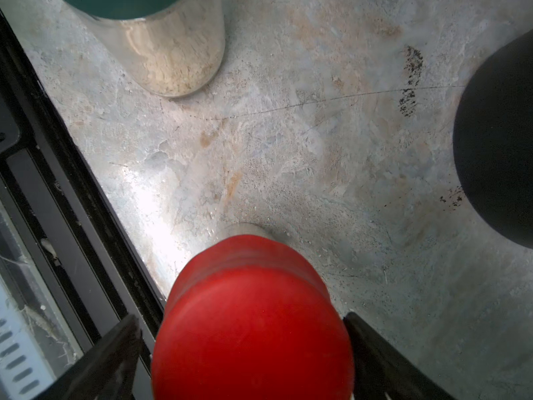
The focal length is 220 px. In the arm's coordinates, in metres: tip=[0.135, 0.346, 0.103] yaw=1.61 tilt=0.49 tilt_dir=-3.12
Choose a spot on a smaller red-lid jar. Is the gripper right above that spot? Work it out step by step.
Smaller red-lid jar: pixel (250, 319)
Going straight down, the gripper lands at: (237, 325)
Gap right in the picture: about 0.003 m
Gap up in the picture: about 0.016 m
Picture right, in the arm's axes = (cos(yaw), sin(yaw)) = (cos(1.61), sin(1.61)) = (-0.039, 0.999)
Picture up, in the arm's axes = (-sin(yaw), cos(yaw)) = (-0.999, -0.039)
Move = gap right * picture right + gap up * picture up = 0.003 * (-0.039, 0.999) + 0.016 * (-0.999, -0.039) = (-0.016, 0.002) m
Goal = tip + move = (0.135, 0.346) + (-0.016, 0.002) = (0.119, 0.348) m
Length of the move = sqrt((-0.016)^2 + 0.002^2) = 0.016 m
Lined up (within 0.02 m)? 0.016 < 0.02, so yes
